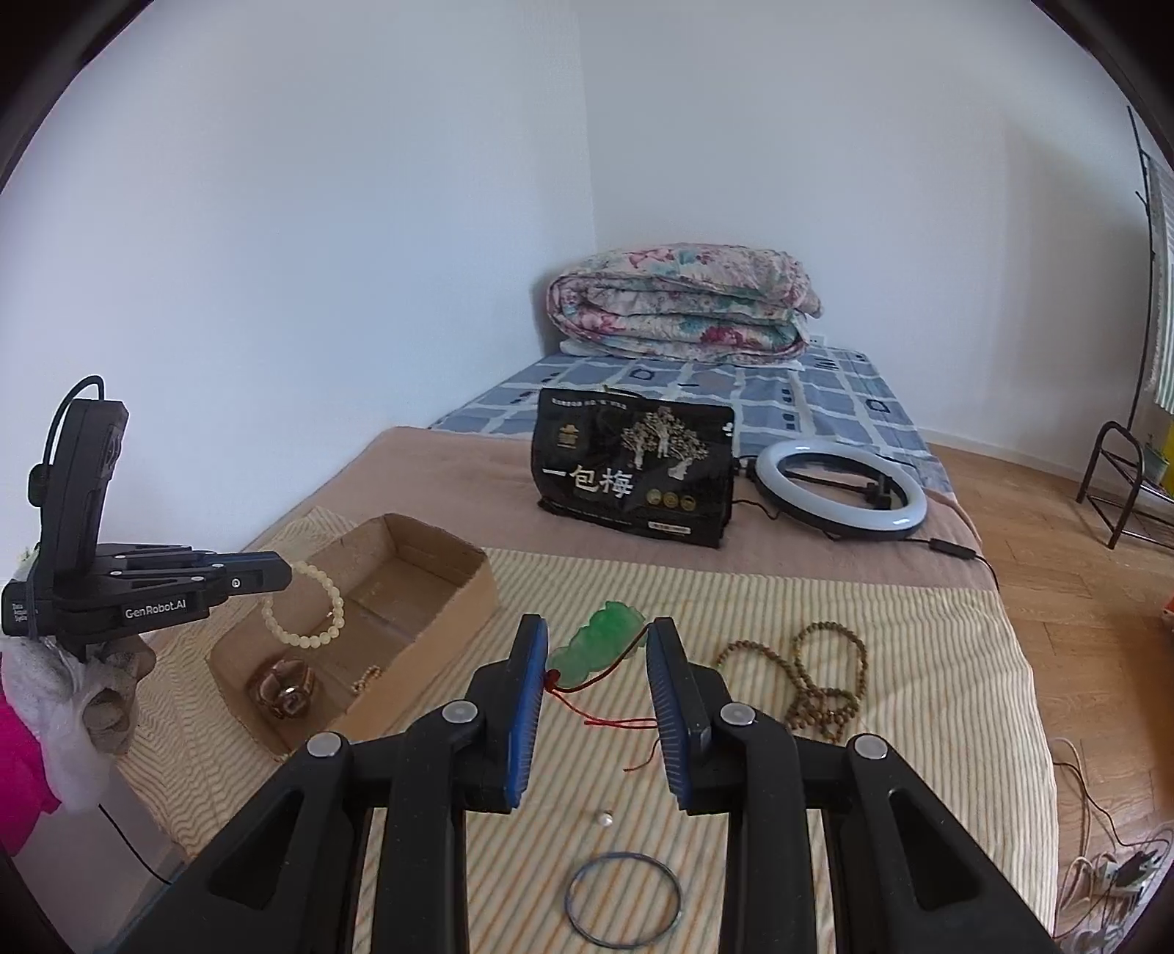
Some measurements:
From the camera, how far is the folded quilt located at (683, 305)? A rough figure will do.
1093 mm.
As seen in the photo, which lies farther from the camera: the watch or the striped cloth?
The watch is deeper.
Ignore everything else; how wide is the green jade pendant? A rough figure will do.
That'd be about 15 mm.
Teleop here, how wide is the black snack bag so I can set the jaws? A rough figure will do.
About 152 mm.
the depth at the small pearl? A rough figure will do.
The small pearl sits about 245 mm away.
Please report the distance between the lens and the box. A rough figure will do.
363 mm.
